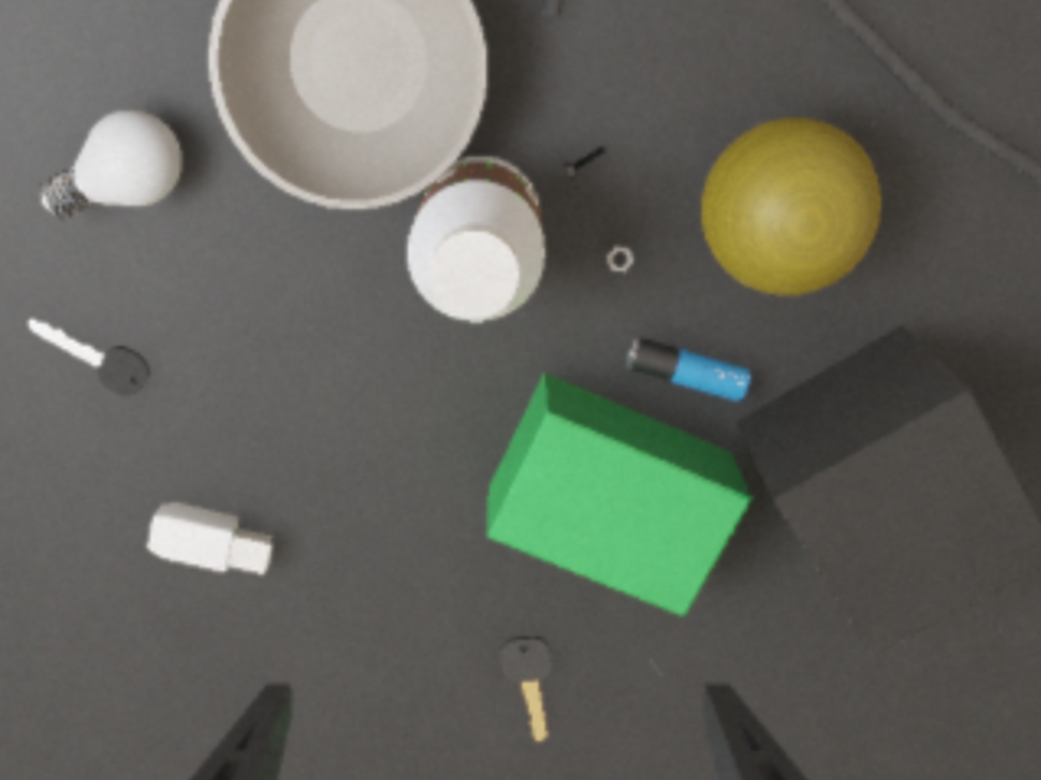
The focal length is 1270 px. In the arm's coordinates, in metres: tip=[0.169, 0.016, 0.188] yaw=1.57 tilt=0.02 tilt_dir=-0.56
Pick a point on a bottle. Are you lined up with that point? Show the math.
Bottle: pixel (478, 239)
Where the gripper would land: (503, 276)
Offset right in the picture ≈ -0.008 m
Offset up in the picture ≈ 0.012 m
Picture right, in the arm's axes = (cos(yaw), sin(yaw)) = (cos(1.57), sin(1.57)) = (0.001, 1.000)
Picture up, in the arm's axes = (-sin(yaw), cos(yaw)) = (-1.000, 0.001)
Move = offset right × picture right + offset up × picture up = -0.008 × (0.001, 1.000) + 0.012 × (-1.000, 0.001) = (-0.012, -0.008) m
New position = tip + move = (0.169, 0.016) + (-0.012, -0.008) = (0.157, 0.008) m
Distance to move = √((-0.012)² + (-0.008)²) = 0.014 m
Lined up (within 0.02 m)? 0.014 < 0.02, so yes
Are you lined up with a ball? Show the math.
Ball: pixel (791, 207)
Where the gripper would land: (503, 276)
Offset right in the picture ≈ 0.103 m
Offset up in the picture ≈ 0.016 m
Picture right, in the arm's axes = (cos(yaw), sin(yaw)) = (cos(1.57), sin(1.57)) = (0.001, 1.000)
Picture up, in the arm's axes = (-sin(yaw), cos(yaw)) = (-1.000, 0.001)
Move = offset right × picture right + offset up × picture up = 0.103 × (0.001, 1.000) + 0.016 × (-1.000, 0.001) = (-0.016, 0.103) m
New position = tip + move = (0.169, 0.016) + (-0.016, 0.103) = (0.153, 0.119) m
Distance to move = √((-0.016)² + 0.103²) = 0.104 m
Lined up (within 0.02 m)? 0.104 ≥ 0.02, so no
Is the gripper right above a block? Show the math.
Block: pixel (615, 494)
Where the gripper would land: (503, 276)
Offset right in the picture ≈ 0.045 m
Offset up in the picture ≈ -0.102 m
Picture right, in the arm's axes = (cos(yaw), sin(yaw)) = (cos(1.57), sin(1.57)) = (0.001, 1.000)
Picture up, in the arm's axes = (-sin(yaw), cos(yaw)) = (-1.000, 0.001)
Move = offset right × picture right + offset up × picture up = 0.045 × (0.001, 1.000) + (-0.102) × (-1.000, 0.001) = (0.102, 0.045) m
New position = tip + move = (0.169, 0.016) + (0.102, 0.045) = (0.271, 0.061) m
Distance to move = √(0.102² + 0.045²) = 0.111 m
Lined up (within 0.02 m)? 0.111 ≥ 0.02, so no
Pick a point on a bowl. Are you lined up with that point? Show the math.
Bowl: pixel (347, 63)
Where the gripper would land: (503, 276)
Offset right in the picture ≈ -0.061 m
Offset up in the picture ≈ 0.061 m
Picture right, in the arm's axes = (cos(yaw), sin(yaw)) = (cos(1.57), sin(1.57)) = (0.001, 1.000)
Picture up, in the arm's axes = (-sin(yaw), cos(yaw)) = (-1.000, 0.001)
Move = offset right × picture right + offset up × picture up = -0.061 × (0.001, 1.000) + 0.061 × (-1.000, 0.001) = (-0.061, -0.061) m
New position = tip + move = (0.169, 0.016) + (-0.061, -0.061) = (0.108, -0.045) m
Distance to move = √((-0.061)² + (-0.061)²) = 0.086 m
Lined up (within 0.02 m)? 0.086 ≥ 0.02, so no
